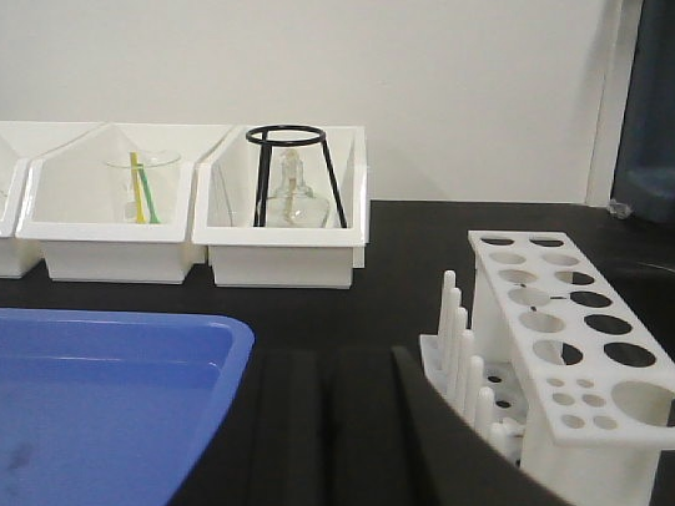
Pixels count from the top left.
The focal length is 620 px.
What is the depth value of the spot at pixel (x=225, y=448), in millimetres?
roughly 85 millimetres
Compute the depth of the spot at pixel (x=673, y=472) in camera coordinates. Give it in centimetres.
roughly 36.3 centimetres
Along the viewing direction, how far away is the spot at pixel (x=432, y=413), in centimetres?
roughly 9.2 centimetres
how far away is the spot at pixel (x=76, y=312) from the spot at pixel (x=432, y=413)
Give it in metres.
roughly 0.433 metres
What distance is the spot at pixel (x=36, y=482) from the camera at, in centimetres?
roughly 35.3 centimetres
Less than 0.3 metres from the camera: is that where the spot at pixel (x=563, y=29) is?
no
